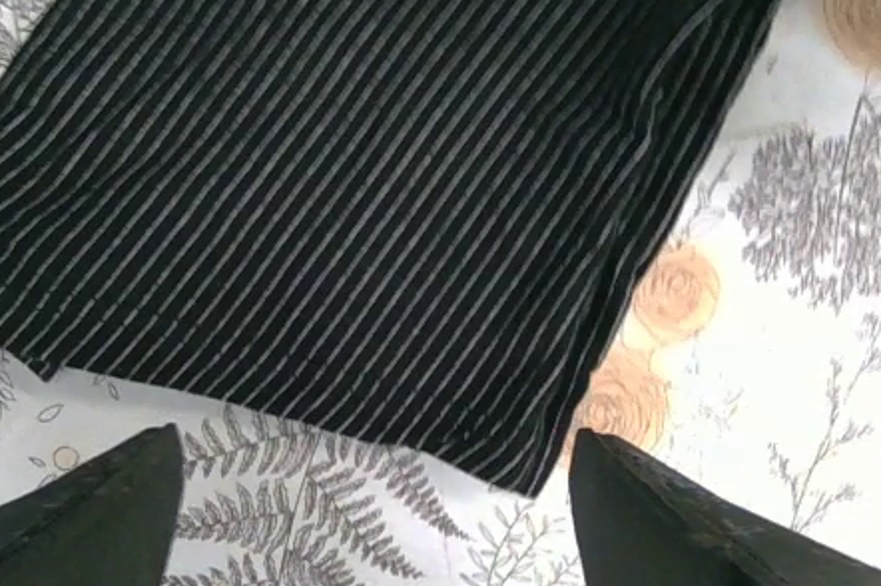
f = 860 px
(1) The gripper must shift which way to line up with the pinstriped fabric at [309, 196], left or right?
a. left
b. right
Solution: a
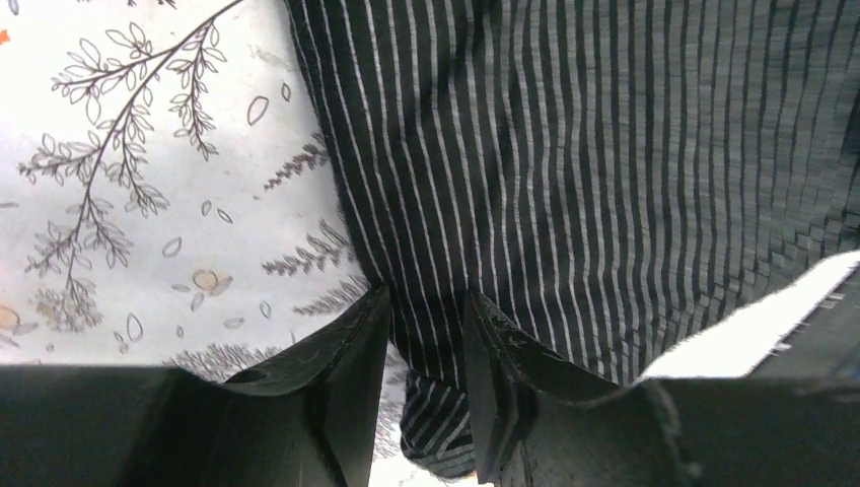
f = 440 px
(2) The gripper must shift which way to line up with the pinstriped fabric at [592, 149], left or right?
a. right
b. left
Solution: a
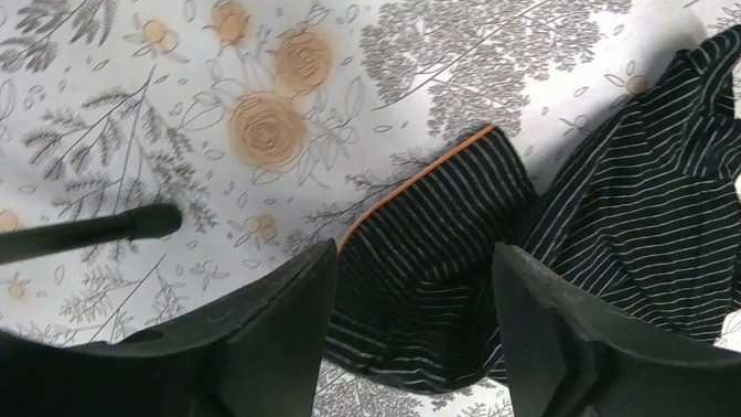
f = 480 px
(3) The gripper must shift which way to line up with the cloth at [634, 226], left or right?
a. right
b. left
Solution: a
